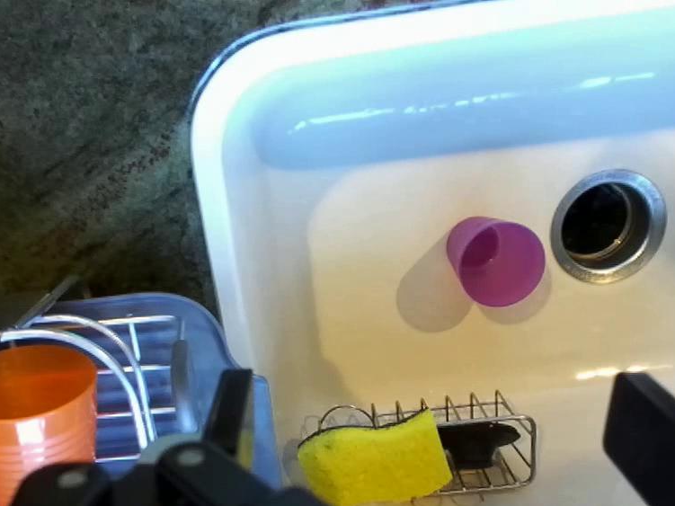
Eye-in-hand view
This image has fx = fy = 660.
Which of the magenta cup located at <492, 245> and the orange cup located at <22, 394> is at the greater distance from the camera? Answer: The magenta cup
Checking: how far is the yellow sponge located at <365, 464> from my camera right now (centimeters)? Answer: 55.6 cm
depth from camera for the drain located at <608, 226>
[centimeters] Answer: 67.1 cm
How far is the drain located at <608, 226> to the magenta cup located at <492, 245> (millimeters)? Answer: 124 mm
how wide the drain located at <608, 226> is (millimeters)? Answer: 113 mm
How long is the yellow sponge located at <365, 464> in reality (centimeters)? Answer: 11.8 cm
